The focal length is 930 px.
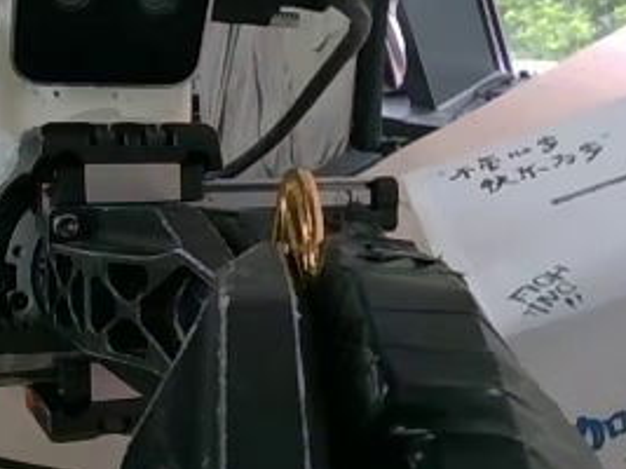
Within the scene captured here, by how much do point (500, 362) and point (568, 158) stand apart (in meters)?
0.308

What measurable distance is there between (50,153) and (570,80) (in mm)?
600

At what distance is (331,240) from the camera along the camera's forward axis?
0.091 metres

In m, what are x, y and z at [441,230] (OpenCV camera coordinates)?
(0.046, -0.002, 0.352)

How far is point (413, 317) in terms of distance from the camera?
2.94 inches

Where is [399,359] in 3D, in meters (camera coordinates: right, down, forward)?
(0.006, 0.009, 0.069)

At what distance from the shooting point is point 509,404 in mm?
68

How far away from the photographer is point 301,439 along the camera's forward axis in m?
0.063

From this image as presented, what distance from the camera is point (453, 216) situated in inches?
14.08

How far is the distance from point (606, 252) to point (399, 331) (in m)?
0.251

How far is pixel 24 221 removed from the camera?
0.197 meters

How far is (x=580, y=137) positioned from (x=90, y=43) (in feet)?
0.778

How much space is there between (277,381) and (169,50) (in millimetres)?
149

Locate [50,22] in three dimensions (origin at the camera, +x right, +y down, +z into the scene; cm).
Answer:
(-5.6, -4.5, 19.0)

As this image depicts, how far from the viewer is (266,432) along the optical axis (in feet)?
0.205

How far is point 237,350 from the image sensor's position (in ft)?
0.228

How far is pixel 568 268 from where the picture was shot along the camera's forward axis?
0.308 m
